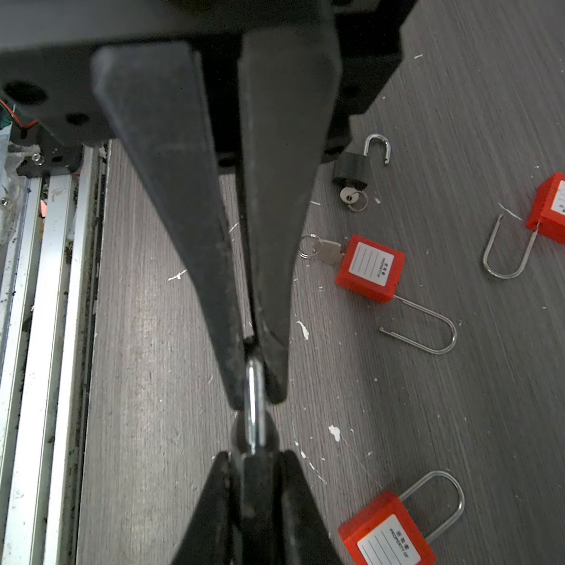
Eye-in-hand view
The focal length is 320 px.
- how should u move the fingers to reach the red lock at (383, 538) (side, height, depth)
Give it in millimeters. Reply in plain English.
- Estimate: 84 mm to the right, 139 mm down and 50 mm forward.
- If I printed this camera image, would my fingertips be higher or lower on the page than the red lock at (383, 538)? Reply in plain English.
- The fingertips are higher in the camera image.
